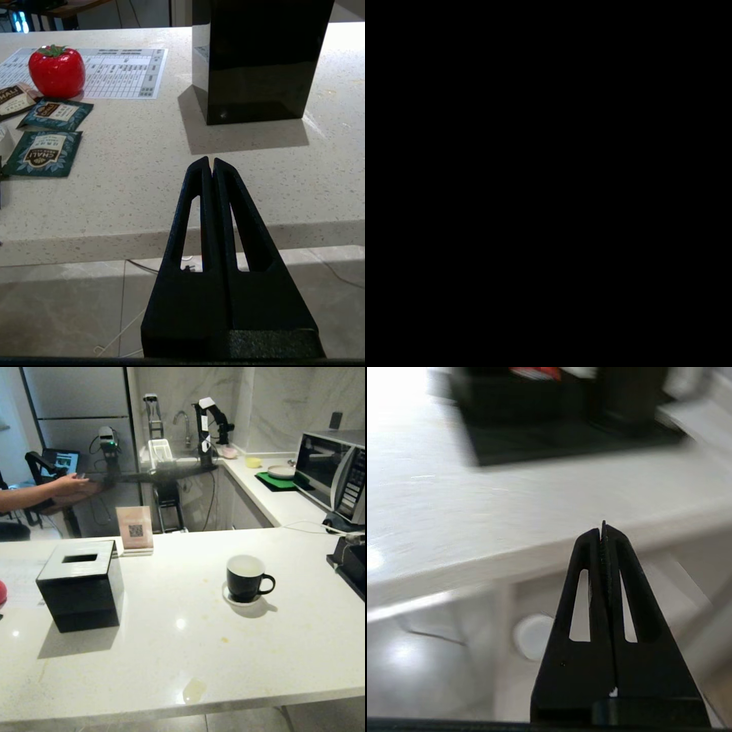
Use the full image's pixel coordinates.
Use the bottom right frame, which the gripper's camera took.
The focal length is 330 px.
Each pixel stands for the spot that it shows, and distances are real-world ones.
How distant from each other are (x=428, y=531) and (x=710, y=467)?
0.376 meters

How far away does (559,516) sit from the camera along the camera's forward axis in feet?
1.122

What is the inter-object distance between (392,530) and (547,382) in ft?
0.926

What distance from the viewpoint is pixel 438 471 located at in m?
0.364

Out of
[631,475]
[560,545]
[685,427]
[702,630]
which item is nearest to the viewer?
[560,545]

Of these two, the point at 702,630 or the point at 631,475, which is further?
the point at 702,630

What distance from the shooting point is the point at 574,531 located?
0.331 metres

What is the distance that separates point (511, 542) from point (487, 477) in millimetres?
97

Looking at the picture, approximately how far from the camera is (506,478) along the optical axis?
0.371 metres

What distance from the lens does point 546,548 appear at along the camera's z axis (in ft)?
1.045

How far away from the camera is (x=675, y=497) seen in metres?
0.388

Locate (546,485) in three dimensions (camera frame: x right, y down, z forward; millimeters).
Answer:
(-3, -73, 372)

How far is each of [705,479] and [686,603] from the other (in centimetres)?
40.4

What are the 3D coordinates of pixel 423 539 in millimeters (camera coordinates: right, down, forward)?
(-113, -9, 303)

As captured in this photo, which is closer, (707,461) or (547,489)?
(547,489)

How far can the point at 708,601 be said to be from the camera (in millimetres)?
750

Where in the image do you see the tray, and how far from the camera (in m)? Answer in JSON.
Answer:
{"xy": [553, 442], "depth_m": 0.414}

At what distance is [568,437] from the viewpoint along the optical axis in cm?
42.9
